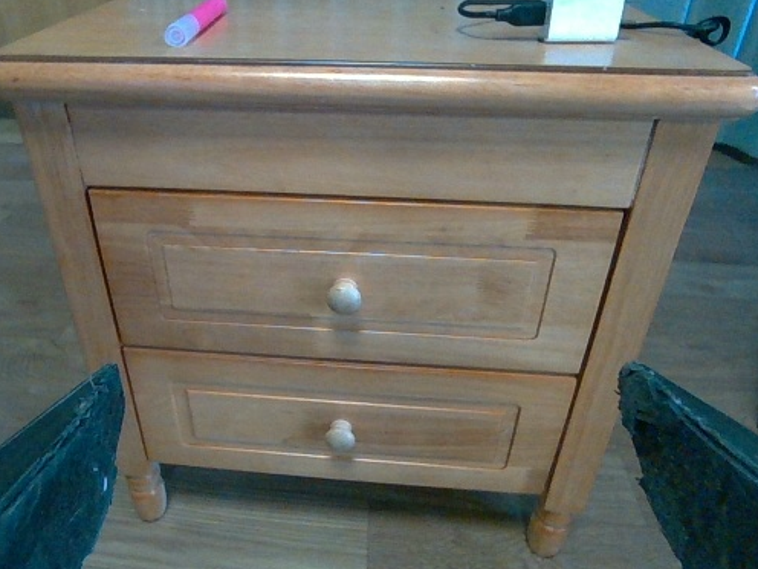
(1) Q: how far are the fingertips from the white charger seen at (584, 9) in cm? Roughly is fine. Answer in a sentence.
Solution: The distance separating the white charger seen at (584, 9) from the fingertips is 39 centimetres.
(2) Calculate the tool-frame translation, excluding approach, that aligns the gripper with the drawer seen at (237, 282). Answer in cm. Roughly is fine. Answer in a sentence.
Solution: To center the drawer seen at (237, 282) on the tool axis, the gripper moves 7 centimetres to the left and 19 centimetres down.
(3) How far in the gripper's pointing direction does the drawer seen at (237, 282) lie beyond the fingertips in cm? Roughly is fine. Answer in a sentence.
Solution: Only counting the approach direction, the drawer seen at (237, 282) is forward of the fingertip plane by 31 centimetres.
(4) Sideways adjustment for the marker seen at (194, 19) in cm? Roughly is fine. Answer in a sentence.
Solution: Measured left/right from the fingertips, the marker seen at (194, 19) sits 9 centimetres to the left.
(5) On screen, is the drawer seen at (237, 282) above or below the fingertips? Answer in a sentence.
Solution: The drawer seen at (237, 282) appears above the fingertips in the photo.
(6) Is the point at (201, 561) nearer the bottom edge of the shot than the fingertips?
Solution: Yes.
